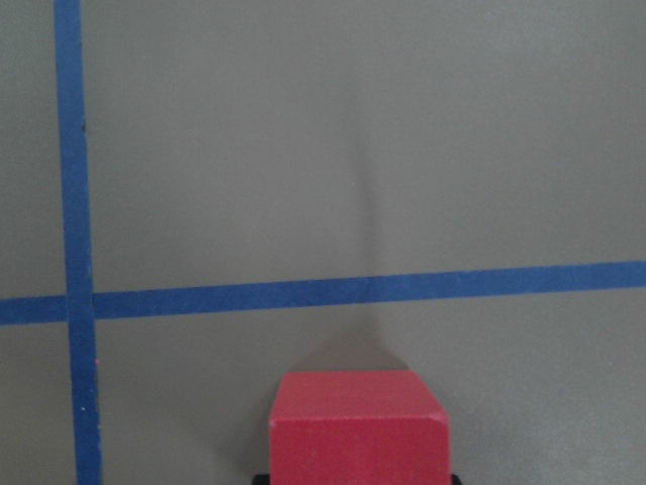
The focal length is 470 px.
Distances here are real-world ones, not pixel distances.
I'm wondering how far point (x=106, y=353) is from point (x=92, y=63).
approx. 11.2cm
How far does the camera sit from point (x=106, y=353)?
approx. 17.9cm
what is distance of point (x=17, y=90) to the camera
approx. 18.0cm
How much distance separates the camera from point (x=92, y=63)?
approx. 18.0cm
